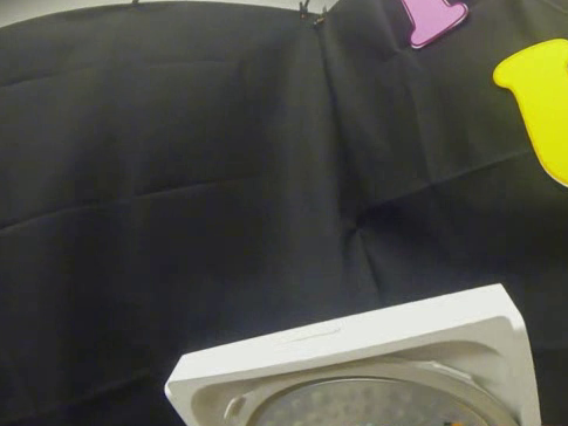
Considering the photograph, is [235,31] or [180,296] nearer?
[180,296]

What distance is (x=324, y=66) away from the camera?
112.1 cm

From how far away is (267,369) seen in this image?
7.55 inches

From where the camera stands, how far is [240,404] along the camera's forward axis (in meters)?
0.218

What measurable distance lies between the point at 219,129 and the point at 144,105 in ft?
0.731

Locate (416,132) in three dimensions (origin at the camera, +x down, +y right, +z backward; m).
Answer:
(-0.205, 0.273, -0.765)

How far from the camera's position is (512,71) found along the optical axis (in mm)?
529

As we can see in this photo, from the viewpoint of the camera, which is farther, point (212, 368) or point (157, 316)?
point (157, 316)

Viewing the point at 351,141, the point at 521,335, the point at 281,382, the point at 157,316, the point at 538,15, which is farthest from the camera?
the point at 351,141

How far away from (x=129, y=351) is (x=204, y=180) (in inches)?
18.47

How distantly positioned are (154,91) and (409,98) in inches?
25.38

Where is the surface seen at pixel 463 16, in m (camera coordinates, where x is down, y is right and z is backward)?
(-0.477, 0.310, -0.613)

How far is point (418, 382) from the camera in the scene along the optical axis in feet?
0.580

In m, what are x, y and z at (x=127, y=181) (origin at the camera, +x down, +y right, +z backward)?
(-0.094, -0.380, -0.840)

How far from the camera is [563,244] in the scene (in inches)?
18.32

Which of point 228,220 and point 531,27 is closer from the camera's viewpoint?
point 531,27

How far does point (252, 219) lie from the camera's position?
0.895 metres

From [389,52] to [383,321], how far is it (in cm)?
85.0

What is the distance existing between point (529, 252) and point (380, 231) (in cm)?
41.3

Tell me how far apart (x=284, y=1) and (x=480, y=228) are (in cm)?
117.3

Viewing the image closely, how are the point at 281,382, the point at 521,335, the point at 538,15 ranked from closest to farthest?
1. the point at 521,335
2. the point at 281,382
3. the point at 538,15

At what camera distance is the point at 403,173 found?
0.809 m

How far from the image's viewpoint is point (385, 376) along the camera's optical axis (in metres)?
0.182
